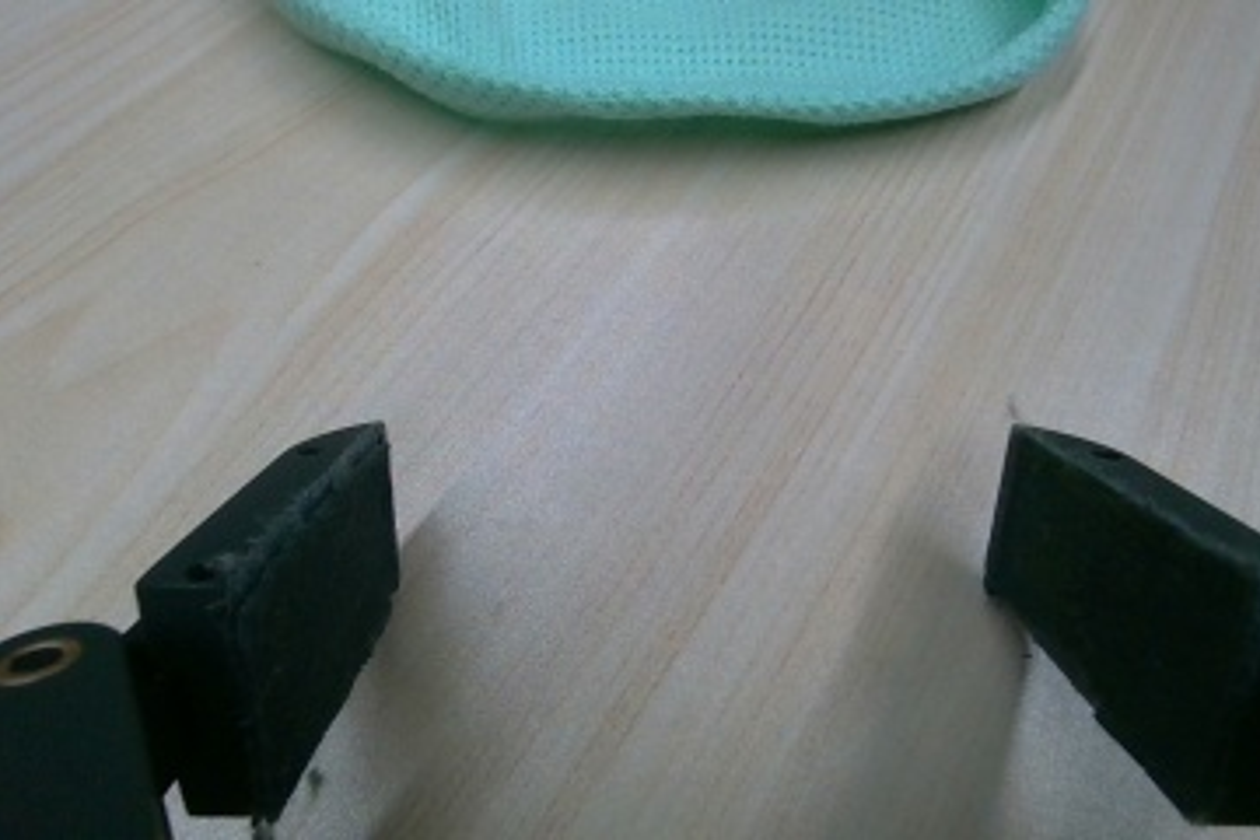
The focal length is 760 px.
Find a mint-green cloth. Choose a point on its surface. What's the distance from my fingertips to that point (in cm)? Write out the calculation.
Where the fingertips would meet: at (695, 463), depth ≈ 11.2 cm
Mint-green cloth: at (831, 61), depth ≈ 14.7 cm
Ahead = object depth − fingertip depth = 14.7 − 11.2 = 3.5 cm
Right of the fingertips ≈ 3.0 cm
Down from the fingertips ≈ -7.6 cm
Distance = √(ahead² + right² + down²) = √(3.5² + 3.0² + (-7.6)²) = 8.9 cm
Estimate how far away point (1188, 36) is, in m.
0.158
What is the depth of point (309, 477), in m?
0.073
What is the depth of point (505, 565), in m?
0.103
